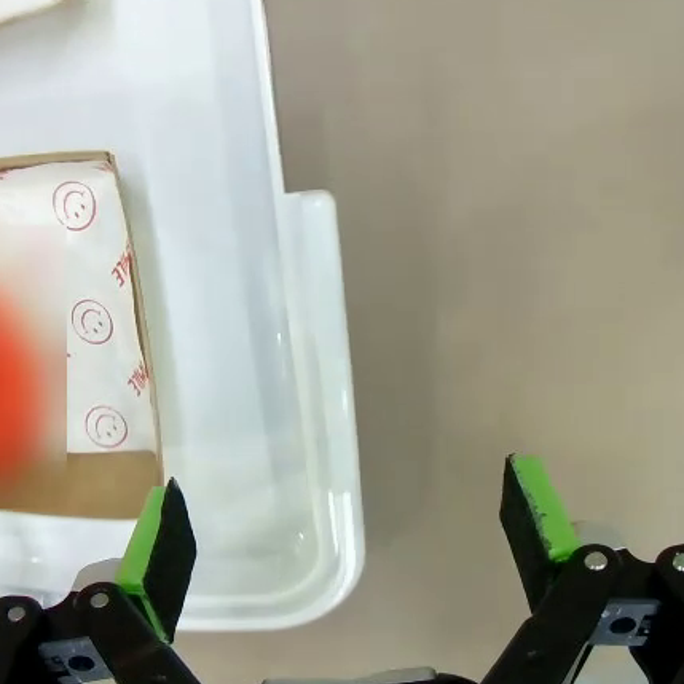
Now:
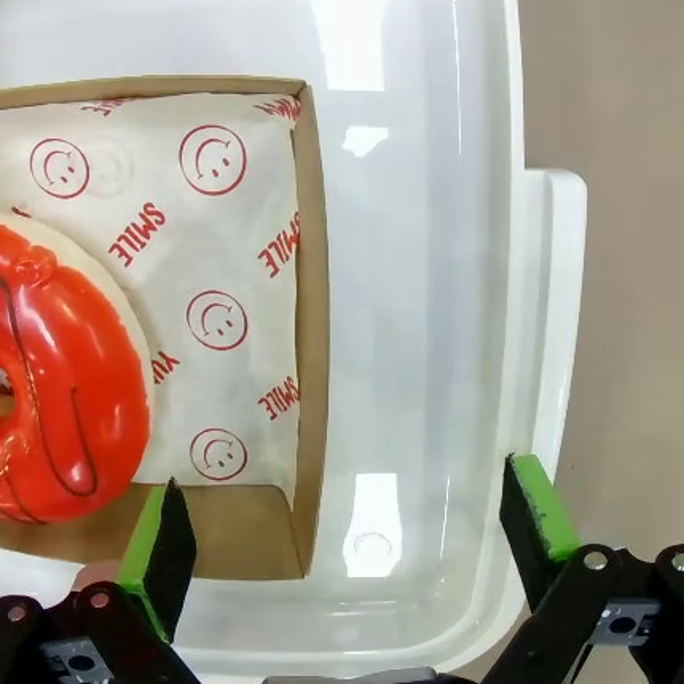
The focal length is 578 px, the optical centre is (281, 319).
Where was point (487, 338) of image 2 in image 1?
[285, 325]
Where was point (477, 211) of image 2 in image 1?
[264, 227]
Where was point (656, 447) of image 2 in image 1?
[476, 416]
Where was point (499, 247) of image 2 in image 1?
[282, 254]
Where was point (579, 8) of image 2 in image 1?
[343, 57]
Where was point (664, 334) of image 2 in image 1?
[460, 315]
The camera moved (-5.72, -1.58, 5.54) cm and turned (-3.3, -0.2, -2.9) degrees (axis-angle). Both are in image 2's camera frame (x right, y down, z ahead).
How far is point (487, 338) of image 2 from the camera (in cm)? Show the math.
In image 1: (285, 325)
Lens distortion: too large to triangulate
Depth by eye: about 16.1 cm
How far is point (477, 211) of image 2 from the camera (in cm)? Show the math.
In image 1: (264, 227)
Lens distortion: too large to triangulate
Depth by eye: about 15.1 cm
